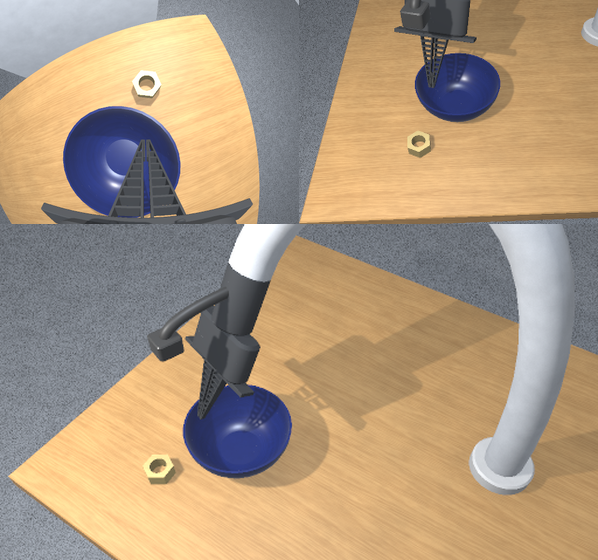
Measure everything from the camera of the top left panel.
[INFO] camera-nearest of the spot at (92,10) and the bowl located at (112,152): the bowl located at (112,152)
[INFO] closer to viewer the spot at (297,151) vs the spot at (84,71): the spot at (84,71)
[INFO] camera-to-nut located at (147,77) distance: 0.21 metres
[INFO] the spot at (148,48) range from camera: 0.23 metres
